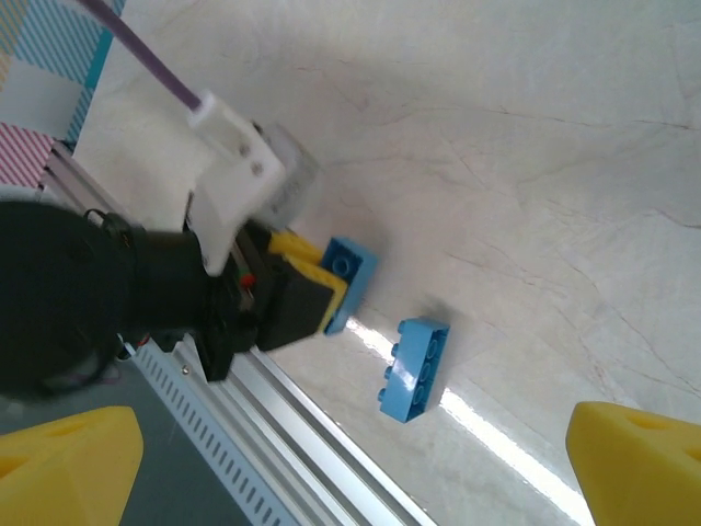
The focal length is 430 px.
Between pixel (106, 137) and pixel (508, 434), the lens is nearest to pixel (508, 434).
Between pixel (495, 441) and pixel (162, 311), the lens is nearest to pixel (162, 311).
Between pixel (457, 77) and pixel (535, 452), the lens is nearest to pixel (535, 452).
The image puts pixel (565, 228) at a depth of 255 mm.
